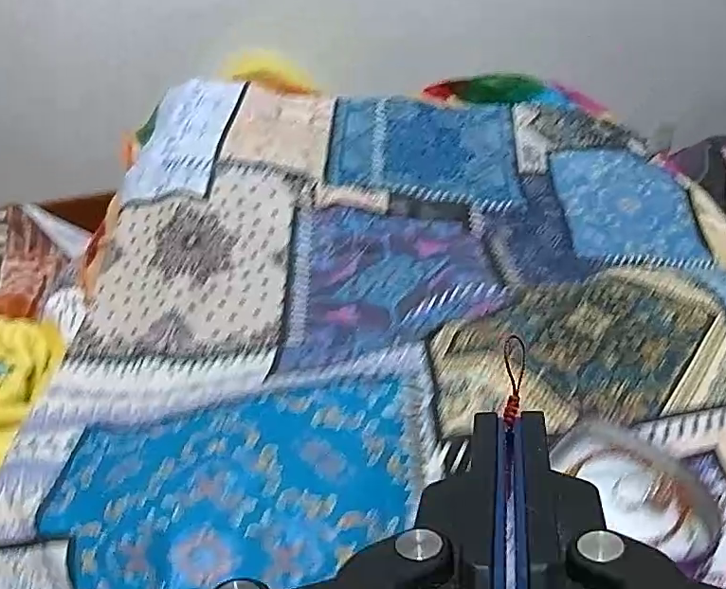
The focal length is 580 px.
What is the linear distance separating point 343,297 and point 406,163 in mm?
280

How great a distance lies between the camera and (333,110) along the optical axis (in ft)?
2.682

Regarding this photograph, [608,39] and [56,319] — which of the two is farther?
[608,39]

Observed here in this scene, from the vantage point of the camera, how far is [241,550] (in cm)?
28.8

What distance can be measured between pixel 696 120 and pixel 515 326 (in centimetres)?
170.1

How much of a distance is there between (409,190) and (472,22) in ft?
3.142

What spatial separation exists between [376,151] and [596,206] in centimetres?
30.2

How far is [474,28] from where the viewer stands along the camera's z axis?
56.11 inches

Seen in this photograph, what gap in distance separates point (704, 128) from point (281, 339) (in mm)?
1761

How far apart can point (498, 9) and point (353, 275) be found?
1144 millimetres

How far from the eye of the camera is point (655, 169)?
752 millimetres

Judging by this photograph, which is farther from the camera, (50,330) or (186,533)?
(50,330)

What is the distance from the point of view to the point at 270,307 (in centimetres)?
56.5

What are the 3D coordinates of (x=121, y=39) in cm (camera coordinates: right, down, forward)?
(-66.5, -63.7, 132.7)

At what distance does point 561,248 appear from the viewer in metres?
0.649

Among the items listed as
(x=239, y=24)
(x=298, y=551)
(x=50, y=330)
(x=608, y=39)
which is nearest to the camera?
(x=298, y=551)

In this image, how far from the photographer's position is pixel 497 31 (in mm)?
1432

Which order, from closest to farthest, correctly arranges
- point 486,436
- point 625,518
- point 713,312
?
1. point 486,436
2. point 625,518
3. point 713,312

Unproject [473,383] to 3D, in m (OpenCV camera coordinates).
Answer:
(0.065, 0.054, 0.343)

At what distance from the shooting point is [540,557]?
77mm

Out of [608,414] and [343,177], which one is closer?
[608,414]

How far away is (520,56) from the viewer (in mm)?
1479

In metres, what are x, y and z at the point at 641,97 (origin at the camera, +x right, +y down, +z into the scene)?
(0.833, -0.620, 1.574)
